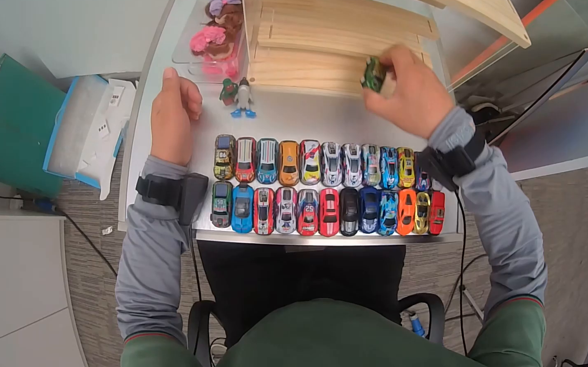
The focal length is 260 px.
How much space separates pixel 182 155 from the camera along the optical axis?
313 mm

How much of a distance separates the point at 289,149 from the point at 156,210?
0.198 metres

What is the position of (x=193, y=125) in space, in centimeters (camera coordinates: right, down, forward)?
(-15.6, -9.0, 36.6)

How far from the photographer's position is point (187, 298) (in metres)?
0.959

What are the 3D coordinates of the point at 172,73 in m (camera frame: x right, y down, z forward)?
(-0.149, -0.136, 0.267)

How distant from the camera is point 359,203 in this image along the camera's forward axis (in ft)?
1.182

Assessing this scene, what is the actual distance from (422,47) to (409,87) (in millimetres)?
246

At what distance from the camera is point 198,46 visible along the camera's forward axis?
286 millimetres

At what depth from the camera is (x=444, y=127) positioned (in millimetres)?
251

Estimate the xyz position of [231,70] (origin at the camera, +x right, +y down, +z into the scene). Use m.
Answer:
(-0.093, -0.169, 0.345)

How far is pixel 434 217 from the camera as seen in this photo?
1.192ft

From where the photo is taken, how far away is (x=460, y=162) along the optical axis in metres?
0.250

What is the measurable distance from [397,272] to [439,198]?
24.8 cm

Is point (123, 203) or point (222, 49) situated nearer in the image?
point (222, 49)

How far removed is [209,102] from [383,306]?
556 mm

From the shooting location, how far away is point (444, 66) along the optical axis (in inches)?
16.46

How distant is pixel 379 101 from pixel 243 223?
0.241 metres

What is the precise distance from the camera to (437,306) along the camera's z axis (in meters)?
0.476

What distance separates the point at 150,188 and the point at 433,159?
36.4 centimetres
